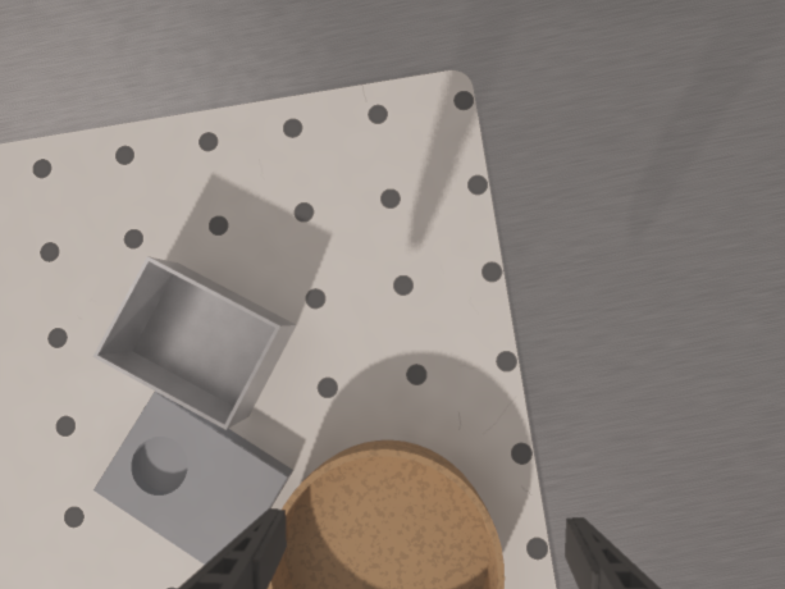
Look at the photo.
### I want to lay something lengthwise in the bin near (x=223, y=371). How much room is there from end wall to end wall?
6.4 cm

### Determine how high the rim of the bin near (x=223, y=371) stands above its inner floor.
2.3 cm

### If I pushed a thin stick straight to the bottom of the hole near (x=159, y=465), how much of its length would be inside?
0.5 cm

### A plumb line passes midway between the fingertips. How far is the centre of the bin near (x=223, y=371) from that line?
12.0 cm

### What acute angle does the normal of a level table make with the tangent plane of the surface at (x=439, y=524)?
90 deg

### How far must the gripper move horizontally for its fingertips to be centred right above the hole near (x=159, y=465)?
12.2 cm

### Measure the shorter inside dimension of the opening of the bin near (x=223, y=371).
4.6 cm

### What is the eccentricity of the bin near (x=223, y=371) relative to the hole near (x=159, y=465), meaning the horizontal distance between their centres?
6.1 cm

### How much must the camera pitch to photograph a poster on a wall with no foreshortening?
85 deg

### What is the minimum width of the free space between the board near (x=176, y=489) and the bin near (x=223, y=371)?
0.7 cm

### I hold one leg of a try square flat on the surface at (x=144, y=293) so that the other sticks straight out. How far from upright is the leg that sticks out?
90 deg

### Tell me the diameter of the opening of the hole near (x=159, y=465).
2.7 cm

